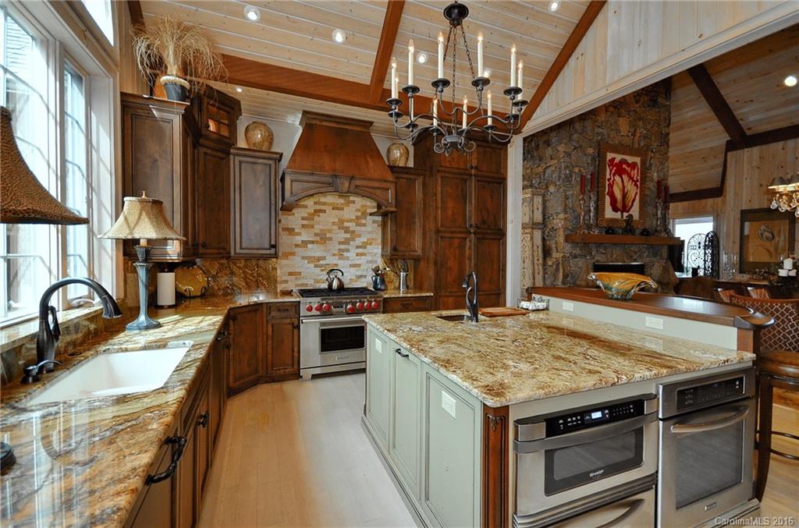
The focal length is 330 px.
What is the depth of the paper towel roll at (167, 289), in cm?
290.4
